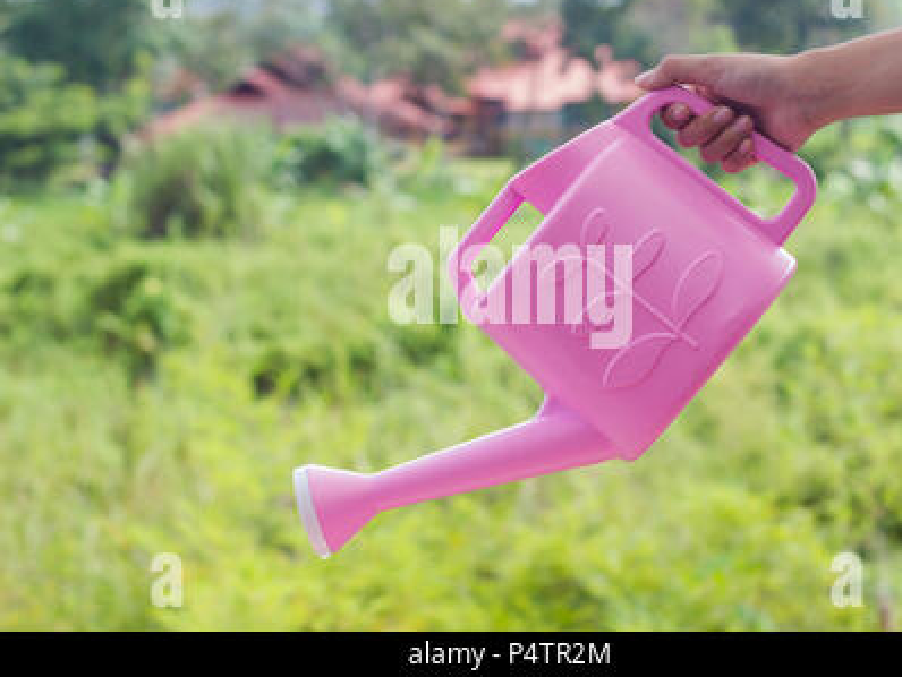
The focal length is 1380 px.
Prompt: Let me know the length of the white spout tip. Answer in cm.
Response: I make the white spout tip about 5.2 cm.

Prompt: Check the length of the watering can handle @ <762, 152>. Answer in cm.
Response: About 11.7 cm, I think.

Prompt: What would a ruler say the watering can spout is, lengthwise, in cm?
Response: Somewhere around 17.3 cm.

